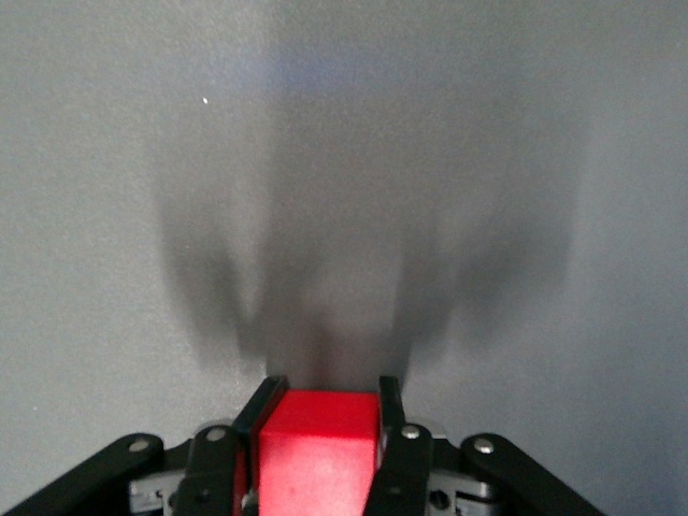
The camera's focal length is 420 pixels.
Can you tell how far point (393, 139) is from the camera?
About 13.6 centimeters from the camera.
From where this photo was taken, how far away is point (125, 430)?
15.5 centimeters from the camera.
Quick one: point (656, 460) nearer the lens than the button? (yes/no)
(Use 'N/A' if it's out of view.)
N/A
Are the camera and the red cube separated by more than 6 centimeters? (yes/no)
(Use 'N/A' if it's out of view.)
Yes.
